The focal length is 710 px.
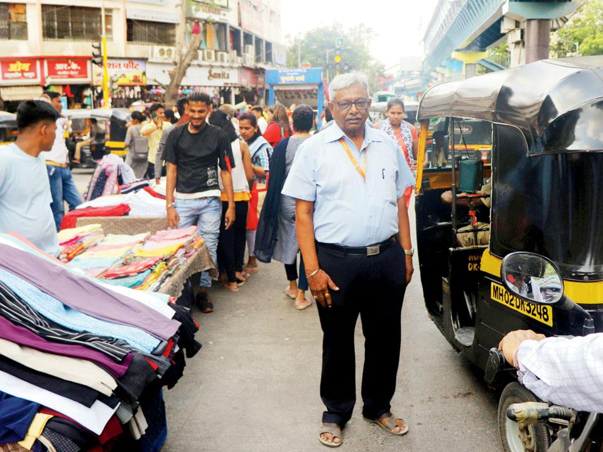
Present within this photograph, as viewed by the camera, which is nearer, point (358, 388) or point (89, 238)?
point (358, 388)

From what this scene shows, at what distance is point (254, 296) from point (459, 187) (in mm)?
3085

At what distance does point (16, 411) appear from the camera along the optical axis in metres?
2.71

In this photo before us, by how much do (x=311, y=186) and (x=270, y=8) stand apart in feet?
224

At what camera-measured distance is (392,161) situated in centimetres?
413

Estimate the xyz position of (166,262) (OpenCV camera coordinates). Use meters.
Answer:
(-1.10, 0.29, 5.77)

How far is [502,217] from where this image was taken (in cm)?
386

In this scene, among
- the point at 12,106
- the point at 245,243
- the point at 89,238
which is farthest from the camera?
the point at 12,106

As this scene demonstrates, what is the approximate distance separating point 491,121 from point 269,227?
3.45 m

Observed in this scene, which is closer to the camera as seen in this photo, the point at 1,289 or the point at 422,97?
the point at 1,289

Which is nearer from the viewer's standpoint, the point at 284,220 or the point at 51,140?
the point at 51,140

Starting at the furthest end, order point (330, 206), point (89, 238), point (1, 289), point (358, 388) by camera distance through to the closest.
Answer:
point (89, 238) → point (358, 388) → point (330, 206) → point (1, 289)

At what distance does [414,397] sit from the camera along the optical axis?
4867 millimetres

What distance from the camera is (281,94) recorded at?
3344 cm

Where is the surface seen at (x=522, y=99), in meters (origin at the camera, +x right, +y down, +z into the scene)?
(1.13, -0.65, 3.64)

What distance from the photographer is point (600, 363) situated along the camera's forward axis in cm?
176

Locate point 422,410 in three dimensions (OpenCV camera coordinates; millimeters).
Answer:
(790, 1205, 4641)

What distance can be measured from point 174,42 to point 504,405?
43.0m

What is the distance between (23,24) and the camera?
125 ft

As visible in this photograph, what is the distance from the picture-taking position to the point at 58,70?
38.6 metres

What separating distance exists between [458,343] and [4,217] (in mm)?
3047

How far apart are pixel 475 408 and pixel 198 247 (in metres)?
3.05

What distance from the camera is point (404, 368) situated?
17.8ft
